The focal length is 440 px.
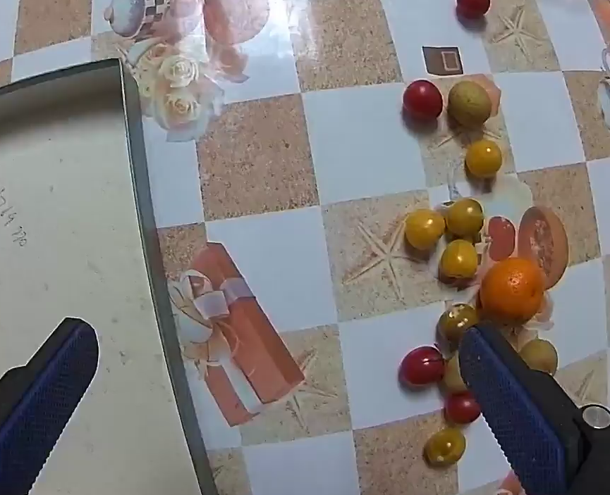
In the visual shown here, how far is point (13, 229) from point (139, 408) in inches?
5.18

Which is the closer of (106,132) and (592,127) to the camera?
(106,132)

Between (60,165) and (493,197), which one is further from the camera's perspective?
(493,197)

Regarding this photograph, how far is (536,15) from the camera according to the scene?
256mm

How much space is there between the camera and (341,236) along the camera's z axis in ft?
0.797

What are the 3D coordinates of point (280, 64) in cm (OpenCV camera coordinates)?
(-1.4, -10.9, 24.2)

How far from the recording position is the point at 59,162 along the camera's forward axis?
22.7 centimetres

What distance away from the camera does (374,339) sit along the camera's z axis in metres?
0.243

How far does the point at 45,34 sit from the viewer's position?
23.2 centimetres

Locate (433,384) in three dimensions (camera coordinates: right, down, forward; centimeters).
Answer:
(7.7, 8.4, 24.5)

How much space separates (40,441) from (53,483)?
0.214 meters

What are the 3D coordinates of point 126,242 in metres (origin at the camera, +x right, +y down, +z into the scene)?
(-0.100, -0.001, 0.231)

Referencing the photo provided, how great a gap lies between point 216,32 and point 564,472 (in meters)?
0.270

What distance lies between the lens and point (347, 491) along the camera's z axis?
24.1 centimetres

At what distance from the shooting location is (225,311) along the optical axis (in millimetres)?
238

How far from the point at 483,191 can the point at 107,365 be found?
0.805 feet

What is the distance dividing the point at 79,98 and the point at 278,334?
18.5 cm

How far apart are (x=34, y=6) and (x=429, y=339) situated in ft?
1.141

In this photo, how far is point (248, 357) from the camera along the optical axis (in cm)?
23.8

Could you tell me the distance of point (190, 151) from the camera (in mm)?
238
